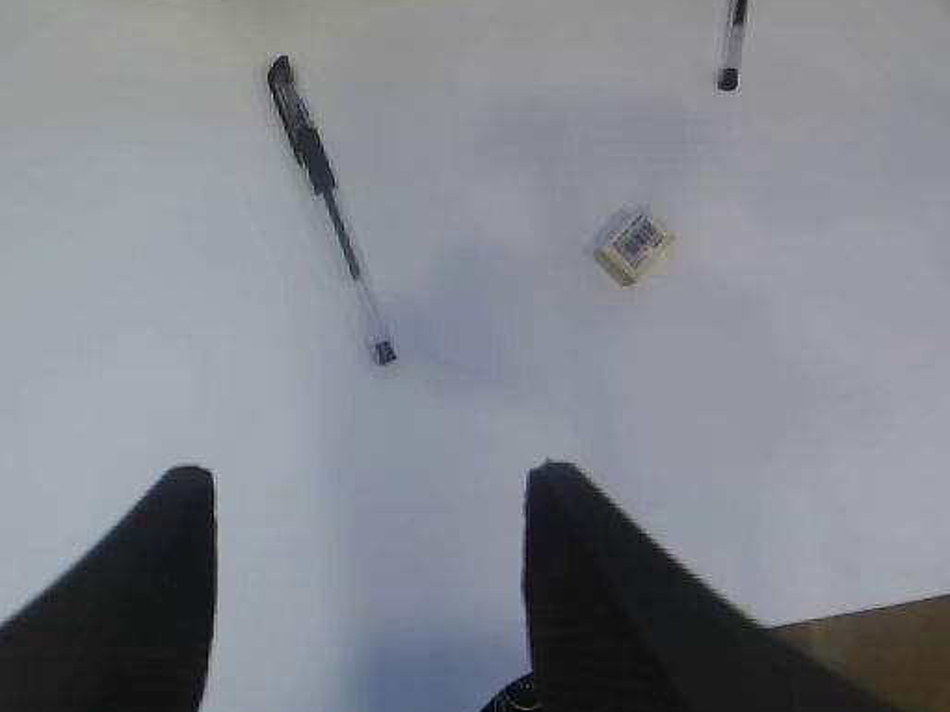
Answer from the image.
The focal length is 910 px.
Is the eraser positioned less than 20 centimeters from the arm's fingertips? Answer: No.
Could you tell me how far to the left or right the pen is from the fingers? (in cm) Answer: 1.7 centimeters to the left.
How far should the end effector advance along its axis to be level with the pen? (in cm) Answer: Approximately 30.1 centimeters.
